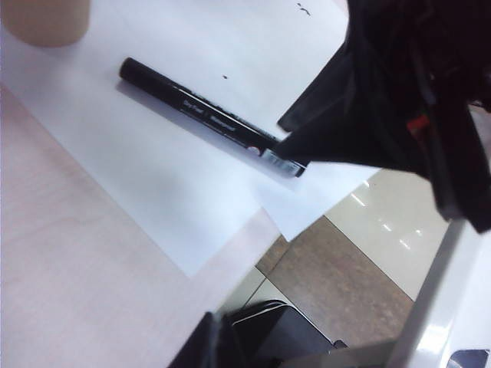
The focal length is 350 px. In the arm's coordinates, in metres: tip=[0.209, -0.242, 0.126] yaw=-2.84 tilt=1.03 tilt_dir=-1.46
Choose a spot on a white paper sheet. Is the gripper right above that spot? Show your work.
White paper sheet: pixel (189, 187)
Where the gripper would land: (170, 346)
Offset right in the image ≈ -0.001 m
Offset up in the image ≈ 0.090 m
Image right, in the arm's axes = (cos(yaw), sin(yaw)) = (cos(-2.84), sin(-2.84)) = (-0.955, -0.297)
Image up, in the arm's axes = (-sin(yaw), cos(yaw)) = (0.297, -0.955)
Move = offset right × image right + offset up × image up = -0.001 × (-0.955, -0.297) + 0.090 × (0.297, -0.955) = (0.028, -0.086) m
New position = tip + move = (0.209, -0.242) + (0.028, -0.086) = (0.237, -0.328) m
Distance to move = √(0.028² + (-0.086)²) = 0.090 m
Lined up (within 0.02 m)? 0.090 ≥ 0.02, so no
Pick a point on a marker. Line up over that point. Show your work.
Marker: pixel (227, 124)
Where the gripper would land: (170, 346)
Offset right in the image ≈ 0.018 m
Offset up in the image ≈ 0.134 m
Image right, in the arm's axes = (cos(yaw), sin(yaw)) = (cos(-2.84), sin(-2.84)) = (-0.955, -0.297)
Image up, in the arm's axes = (-sin(yaw), cos(yaw)) = (0.297, -0.955)
Move = offset right × image right + offset up × image up = 0.018 × (-0.955, -0.297) + 0.134 × (0.297, -0.955) = (0.023, -0.133) m
New position = tip + move = (0.209, -0.242) + (0.023, -0.133) = (0.232, -0.375) m
Distance to move = √(0.023² + (-0.133)²) = 0.135 m
Lined up already (within 0.02 m)? 0.135 ≥ 0.02, so no
